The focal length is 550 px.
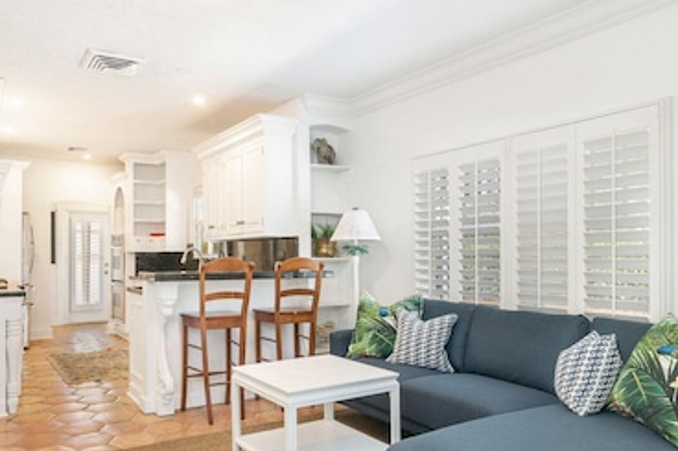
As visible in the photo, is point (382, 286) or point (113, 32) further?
point (382, 286)

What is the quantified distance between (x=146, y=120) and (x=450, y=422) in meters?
4.50

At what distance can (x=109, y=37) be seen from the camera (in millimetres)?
3648

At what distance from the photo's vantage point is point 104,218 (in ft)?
28.5

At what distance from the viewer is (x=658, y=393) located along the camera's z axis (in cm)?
232

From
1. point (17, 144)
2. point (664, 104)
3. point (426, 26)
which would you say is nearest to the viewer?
point (664, 104)

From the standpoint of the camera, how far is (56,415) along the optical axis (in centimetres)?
400

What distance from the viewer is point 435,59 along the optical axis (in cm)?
434

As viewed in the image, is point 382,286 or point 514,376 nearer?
point 514,376

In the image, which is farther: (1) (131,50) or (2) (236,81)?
(2) (236,81)

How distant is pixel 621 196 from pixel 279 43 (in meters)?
2.37

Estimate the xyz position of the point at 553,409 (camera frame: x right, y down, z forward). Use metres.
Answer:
(1.01, 0.88, 2.66)

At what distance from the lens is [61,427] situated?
3.69 meters

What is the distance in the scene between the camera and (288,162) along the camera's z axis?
5.14 meters

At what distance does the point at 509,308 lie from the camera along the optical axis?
3894mm

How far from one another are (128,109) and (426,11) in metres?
3.24

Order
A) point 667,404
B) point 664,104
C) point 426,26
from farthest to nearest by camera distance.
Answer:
point 426,26 → point 664,104 → point 667,404

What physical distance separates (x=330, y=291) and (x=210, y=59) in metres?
2.33

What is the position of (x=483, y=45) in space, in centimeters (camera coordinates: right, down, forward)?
(99, -125, 404)

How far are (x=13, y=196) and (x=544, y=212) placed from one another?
618cm

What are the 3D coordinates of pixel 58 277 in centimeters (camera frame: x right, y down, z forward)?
(-440, 81, 828)

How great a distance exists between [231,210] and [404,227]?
74.6 inches

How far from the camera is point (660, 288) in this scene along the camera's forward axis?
3107 mm
